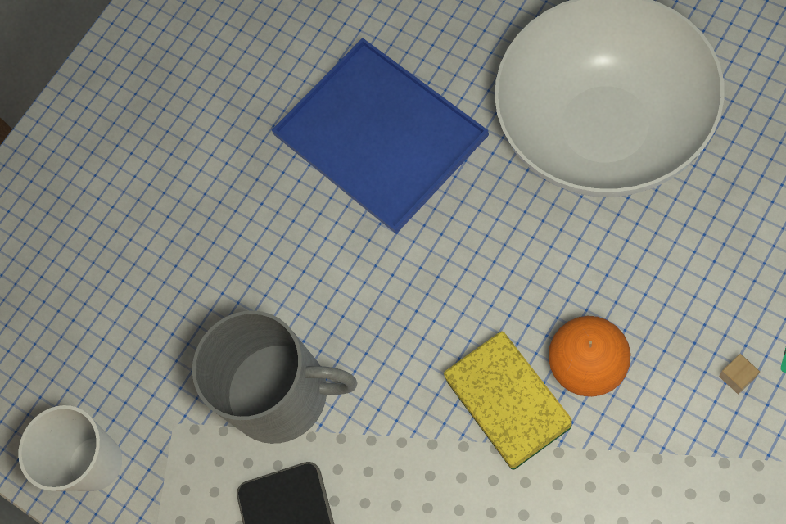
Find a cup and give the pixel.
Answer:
[68, 452]

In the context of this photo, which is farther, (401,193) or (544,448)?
(401,193)

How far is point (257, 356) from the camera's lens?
3.158ft

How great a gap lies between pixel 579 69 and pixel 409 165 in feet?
0.609

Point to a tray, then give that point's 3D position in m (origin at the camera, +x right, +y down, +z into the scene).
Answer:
(380,134), at (-0.012, -0.123, 1.025)

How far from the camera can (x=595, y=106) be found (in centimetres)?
100.0

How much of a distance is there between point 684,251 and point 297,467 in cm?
39.0

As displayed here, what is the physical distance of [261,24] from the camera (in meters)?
1.093

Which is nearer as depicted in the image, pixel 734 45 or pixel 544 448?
pixel 544 448

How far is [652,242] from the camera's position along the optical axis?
3.114 ft

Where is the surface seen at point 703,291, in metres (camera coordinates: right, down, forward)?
(0.271, 0.025, 0.927)

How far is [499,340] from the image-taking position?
0.909 metres

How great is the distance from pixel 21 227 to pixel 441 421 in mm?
464

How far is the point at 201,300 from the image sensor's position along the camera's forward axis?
995 mm

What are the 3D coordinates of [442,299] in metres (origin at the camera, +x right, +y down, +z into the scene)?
(0.045, 0.034, 0.960)

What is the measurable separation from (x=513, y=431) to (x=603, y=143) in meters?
0.288

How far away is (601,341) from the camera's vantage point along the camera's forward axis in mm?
862

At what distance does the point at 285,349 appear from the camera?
3.153 ft

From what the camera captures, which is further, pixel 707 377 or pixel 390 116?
pixel 390 116
